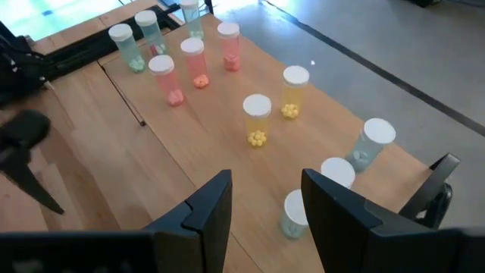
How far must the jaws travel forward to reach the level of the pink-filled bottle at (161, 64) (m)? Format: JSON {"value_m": 0.181}
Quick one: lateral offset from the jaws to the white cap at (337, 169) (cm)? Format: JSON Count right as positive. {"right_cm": 5.9}
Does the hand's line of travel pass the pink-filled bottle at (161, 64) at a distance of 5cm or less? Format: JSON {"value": false}
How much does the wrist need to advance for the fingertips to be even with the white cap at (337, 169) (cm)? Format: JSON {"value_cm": 7.2}
